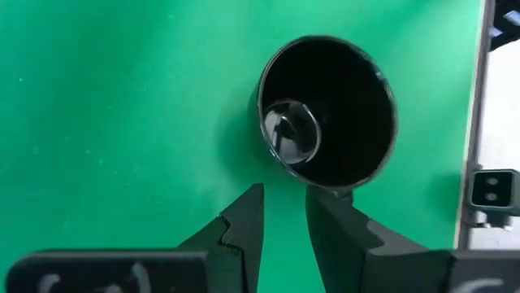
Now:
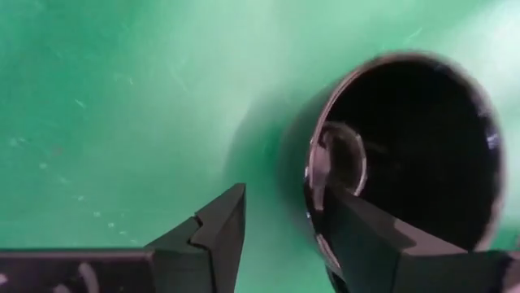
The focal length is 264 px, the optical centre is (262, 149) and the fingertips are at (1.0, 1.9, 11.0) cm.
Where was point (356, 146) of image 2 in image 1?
[305, 113]
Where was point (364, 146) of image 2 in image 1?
[310, 110]
